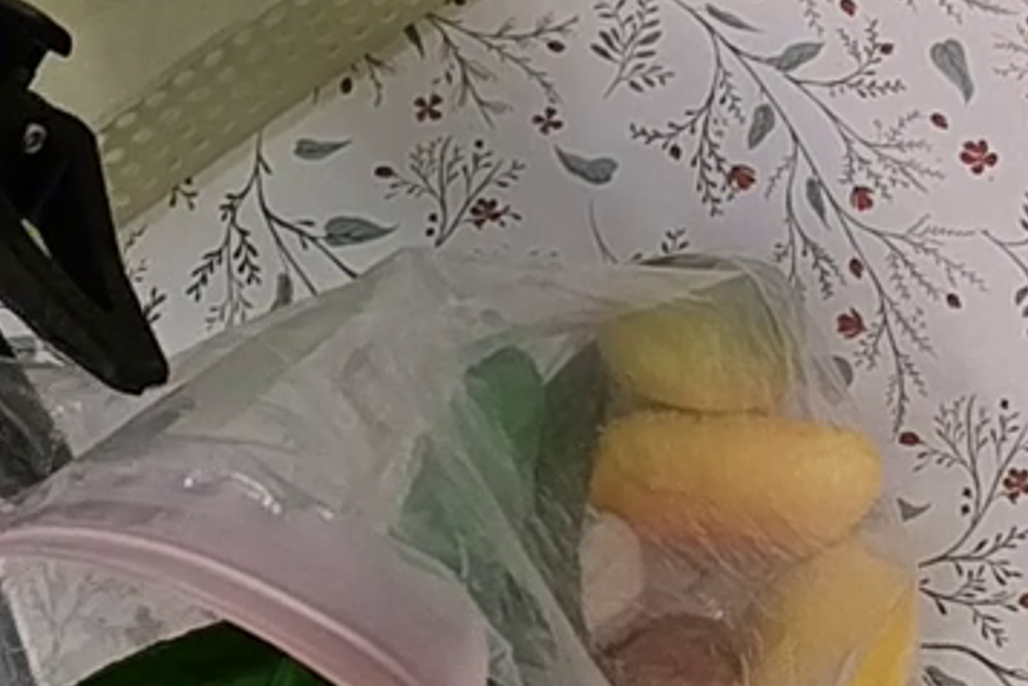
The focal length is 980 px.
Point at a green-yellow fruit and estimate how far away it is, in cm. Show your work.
Location: (778, 488)
Edge pixels: (729, 546), (744, 417)
Span in pixels = sqrt((744 - 729)^2 + (546 - 417)^2) = 130 px
True span: about 4.3 cm
Depth = focal length * true span / span in pixels = 980 * 4.3 / 130 = 32.4 cm
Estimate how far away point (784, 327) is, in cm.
37.8
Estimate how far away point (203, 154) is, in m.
0.437
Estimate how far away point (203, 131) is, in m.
0.420
